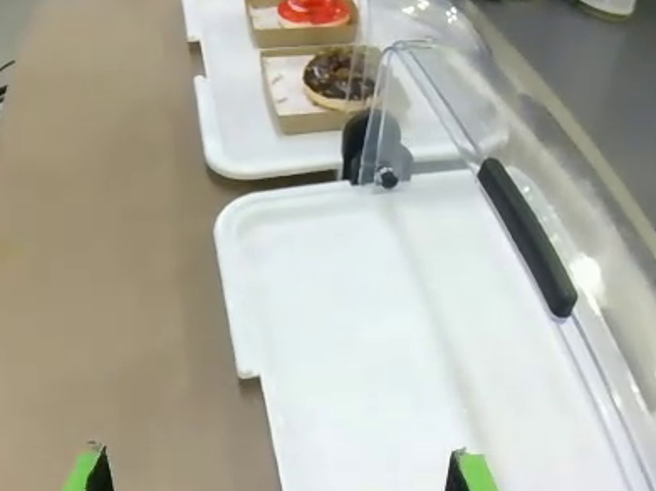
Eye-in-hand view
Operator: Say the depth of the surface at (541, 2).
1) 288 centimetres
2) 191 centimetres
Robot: 1)
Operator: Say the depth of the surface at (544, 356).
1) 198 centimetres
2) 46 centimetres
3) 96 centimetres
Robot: 2)
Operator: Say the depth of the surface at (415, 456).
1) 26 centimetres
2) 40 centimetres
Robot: 2)
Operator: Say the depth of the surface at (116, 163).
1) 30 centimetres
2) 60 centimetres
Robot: 2)
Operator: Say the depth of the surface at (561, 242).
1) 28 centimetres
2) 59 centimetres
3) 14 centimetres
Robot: 1)
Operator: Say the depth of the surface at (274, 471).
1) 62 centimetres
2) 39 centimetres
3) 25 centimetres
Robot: 2)
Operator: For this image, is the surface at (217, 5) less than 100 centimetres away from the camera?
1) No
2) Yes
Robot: 2)
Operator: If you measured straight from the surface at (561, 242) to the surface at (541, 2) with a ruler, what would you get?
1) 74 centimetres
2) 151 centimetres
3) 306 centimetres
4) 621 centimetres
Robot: 3)
